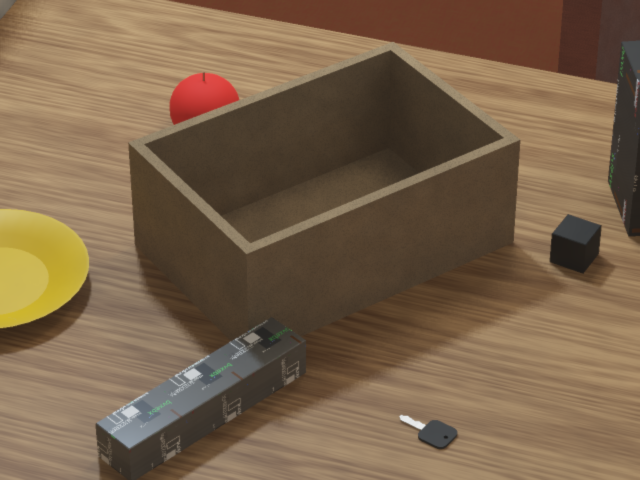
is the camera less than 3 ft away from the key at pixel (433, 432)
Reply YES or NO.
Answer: NO.
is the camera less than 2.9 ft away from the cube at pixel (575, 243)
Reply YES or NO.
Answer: NO.
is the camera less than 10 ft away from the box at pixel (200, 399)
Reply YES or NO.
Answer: YES.
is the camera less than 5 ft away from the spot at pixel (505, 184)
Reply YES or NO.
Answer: NO.
